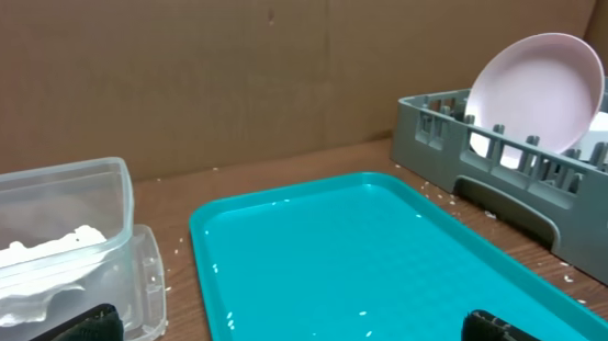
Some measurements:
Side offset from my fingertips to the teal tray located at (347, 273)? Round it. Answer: 6 cm right
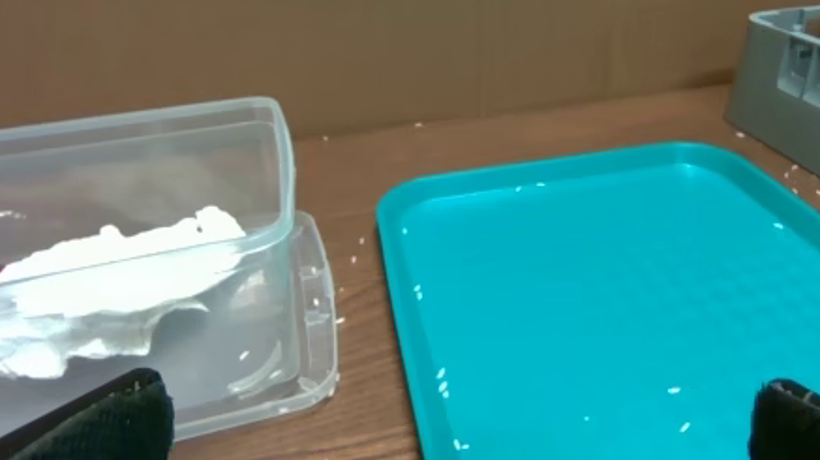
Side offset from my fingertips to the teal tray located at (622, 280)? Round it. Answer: 10 cm right
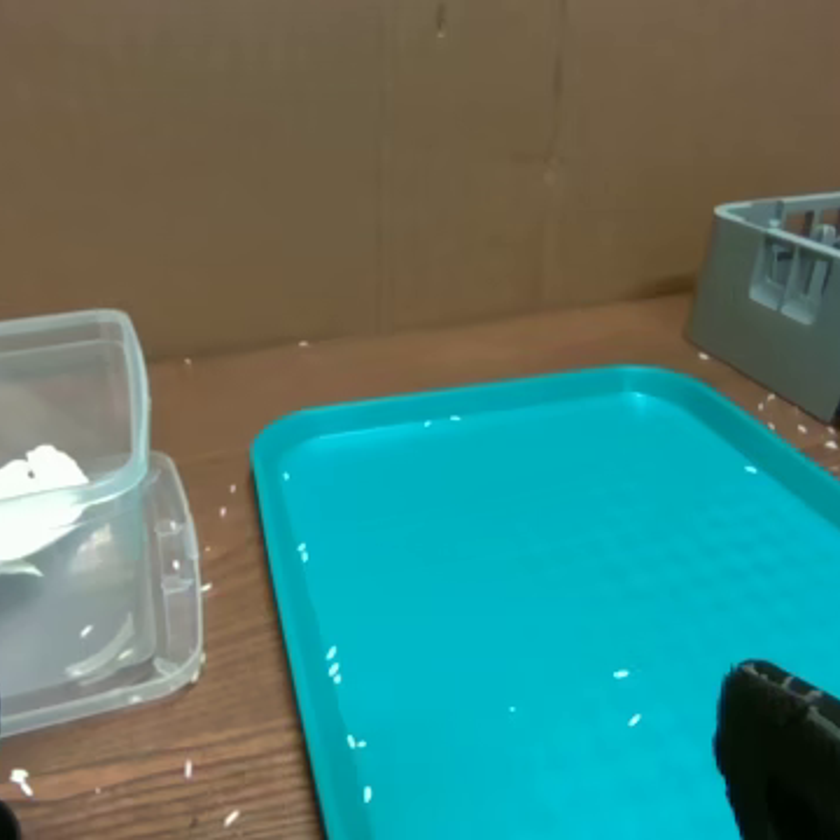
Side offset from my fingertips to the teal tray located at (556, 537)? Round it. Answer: 10 cm right
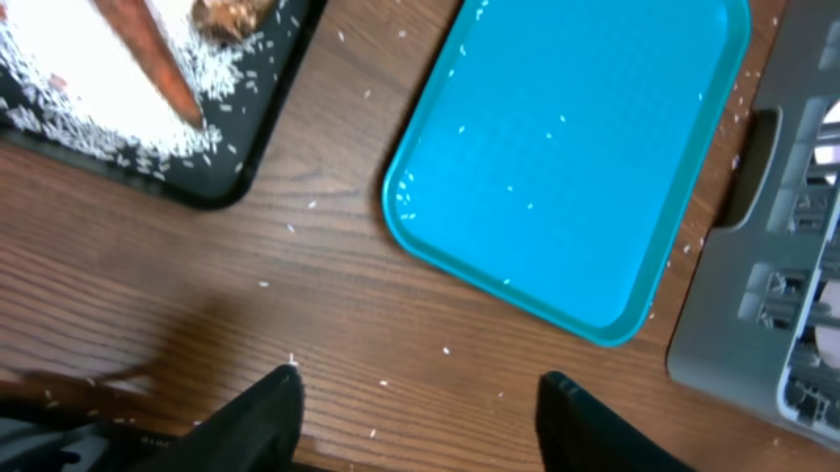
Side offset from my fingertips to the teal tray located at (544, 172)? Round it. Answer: 11 cm right
